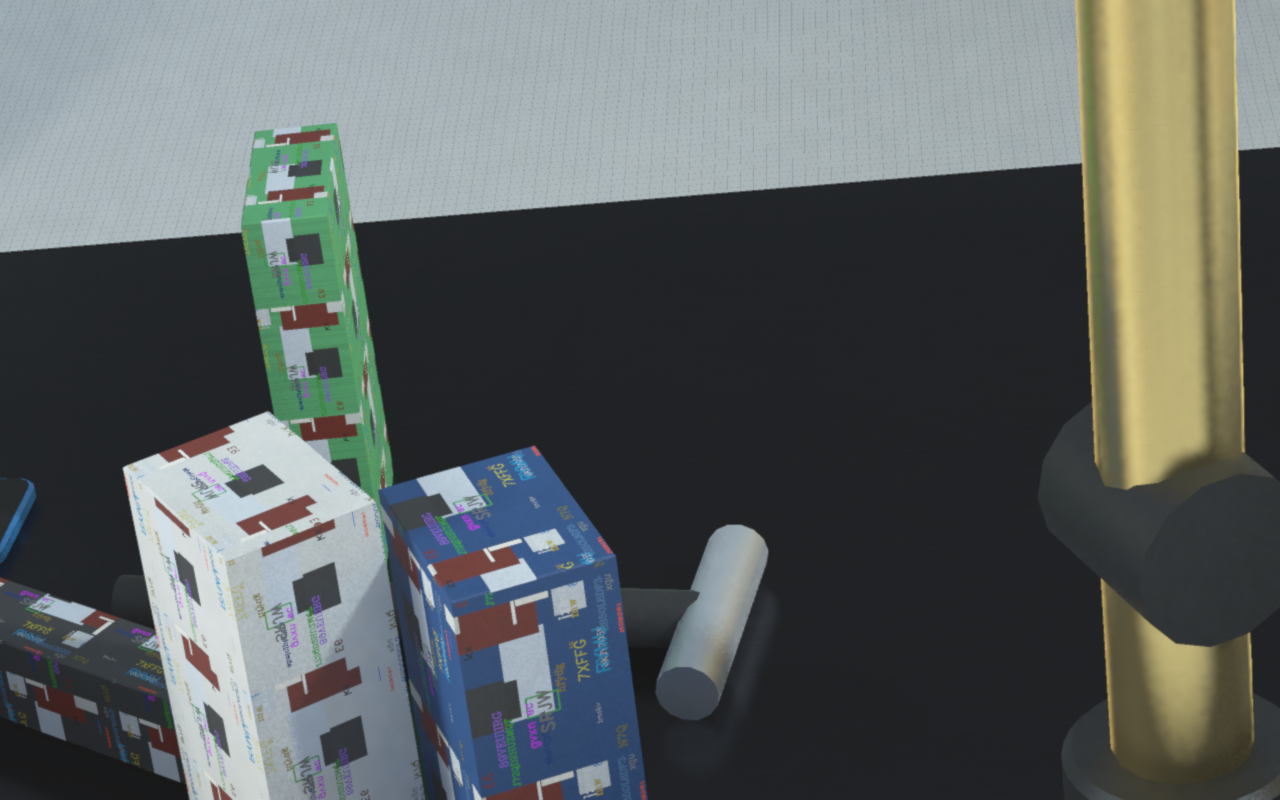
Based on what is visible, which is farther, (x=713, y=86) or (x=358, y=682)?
(x=713, y=86)

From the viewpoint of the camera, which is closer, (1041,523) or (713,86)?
(1041,523)

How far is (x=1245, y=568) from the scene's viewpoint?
1.443 m

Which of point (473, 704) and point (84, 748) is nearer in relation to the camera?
point (473, 704)

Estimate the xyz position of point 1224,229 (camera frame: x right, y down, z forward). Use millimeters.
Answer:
(207, -60, 1390)

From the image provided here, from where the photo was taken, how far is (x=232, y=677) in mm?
1496

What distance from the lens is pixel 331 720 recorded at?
59.45 inches

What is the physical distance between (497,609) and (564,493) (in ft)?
0.227

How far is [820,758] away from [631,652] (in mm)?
119

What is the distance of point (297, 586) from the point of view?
4.847ft

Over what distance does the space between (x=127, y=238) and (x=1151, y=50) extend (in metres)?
2.244

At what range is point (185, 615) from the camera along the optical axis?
152.1 cm

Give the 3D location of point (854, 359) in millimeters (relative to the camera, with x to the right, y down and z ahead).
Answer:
(103, -19, 1880)

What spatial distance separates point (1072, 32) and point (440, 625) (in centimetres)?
227.9

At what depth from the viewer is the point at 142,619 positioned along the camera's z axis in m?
1.721

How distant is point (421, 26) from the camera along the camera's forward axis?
3.832 metres

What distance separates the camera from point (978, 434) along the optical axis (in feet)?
5.928

